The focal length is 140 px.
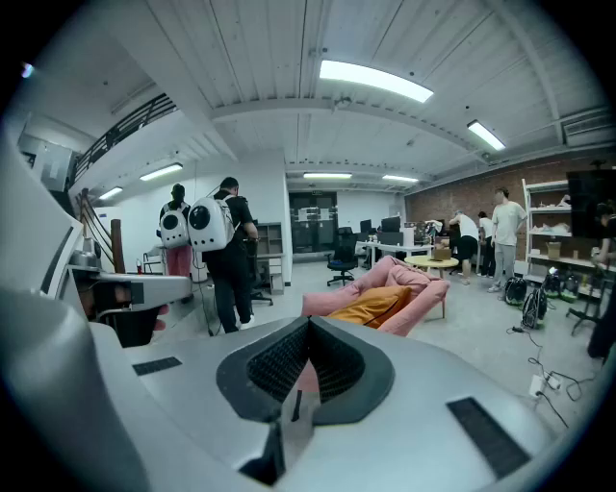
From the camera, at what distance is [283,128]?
2.079 meters

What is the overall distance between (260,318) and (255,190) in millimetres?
2341

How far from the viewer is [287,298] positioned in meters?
2.342

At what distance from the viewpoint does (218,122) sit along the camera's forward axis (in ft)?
4.930

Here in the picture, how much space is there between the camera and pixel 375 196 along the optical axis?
5056mm

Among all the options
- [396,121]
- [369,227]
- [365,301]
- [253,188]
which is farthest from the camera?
[369,227]

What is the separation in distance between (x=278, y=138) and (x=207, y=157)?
1.670 metres

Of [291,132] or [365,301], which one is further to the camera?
[291,132]

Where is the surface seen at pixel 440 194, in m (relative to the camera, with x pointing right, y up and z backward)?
(4.366, 1.729, -3.743)

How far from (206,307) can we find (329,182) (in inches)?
185.62

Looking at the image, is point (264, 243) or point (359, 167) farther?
point (359, 167)

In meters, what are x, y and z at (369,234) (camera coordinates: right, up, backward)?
(1.492, 0.284, -3.483)

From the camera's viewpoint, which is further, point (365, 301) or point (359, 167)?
point (359, 167)

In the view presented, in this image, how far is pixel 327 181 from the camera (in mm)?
4529

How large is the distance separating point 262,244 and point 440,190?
5682mm

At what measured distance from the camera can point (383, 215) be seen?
16.930 ft

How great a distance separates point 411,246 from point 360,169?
262.7 cm

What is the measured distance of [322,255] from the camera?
500.9 centimetres

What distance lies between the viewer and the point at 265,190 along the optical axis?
2.768 m

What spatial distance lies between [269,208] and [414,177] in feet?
14.840

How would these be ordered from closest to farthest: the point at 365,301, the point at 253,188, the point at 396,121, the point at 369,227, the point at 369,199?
the point at 365,301
the point at 396,121
the point at 253,188
the point at 369,227
the point at 369,199

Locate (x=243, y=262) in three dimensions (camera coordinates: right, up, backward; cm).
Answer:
(-64.3, -16.1, -134.1)

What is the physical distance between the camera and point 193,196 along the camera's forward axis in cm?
258.2
